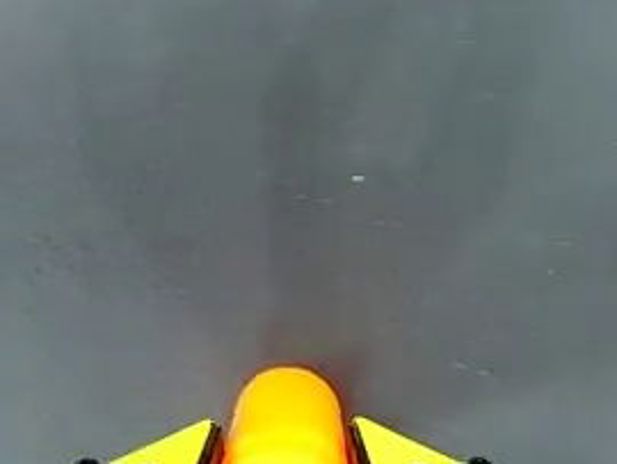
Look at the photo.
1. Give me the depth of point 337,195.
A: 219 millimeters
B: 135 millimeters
B
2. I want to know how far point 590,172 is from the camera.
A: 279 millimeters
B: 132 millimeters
B
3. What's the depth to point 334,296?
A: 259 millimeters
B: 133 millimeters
B
